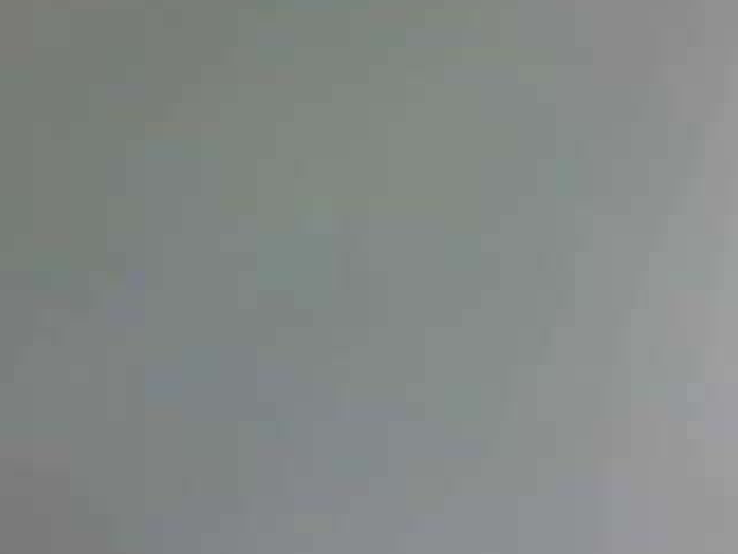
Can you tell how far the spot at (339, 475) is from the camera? I'd say 0.396 m.
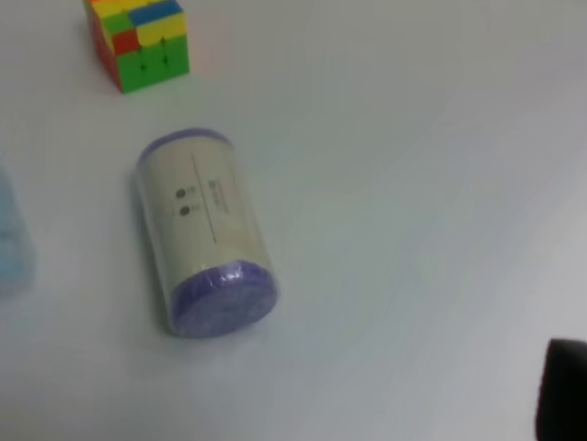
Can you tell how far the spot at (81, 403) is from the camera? I'd say 0.364 m.
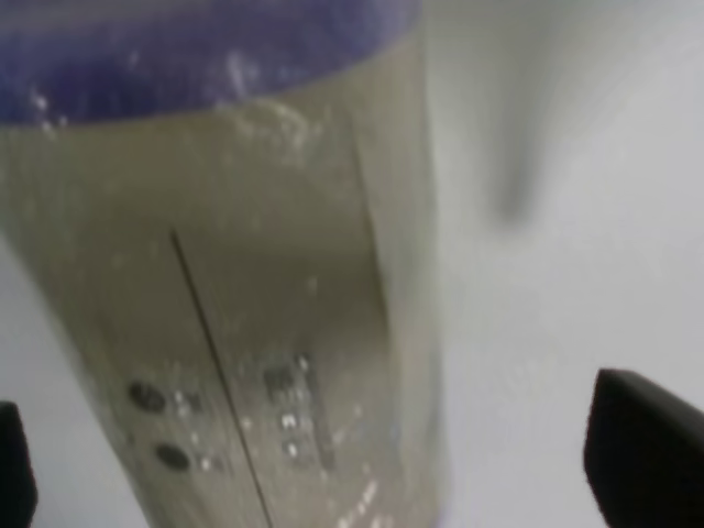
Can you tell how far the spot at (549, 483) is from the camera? I'd say 0.213 m.
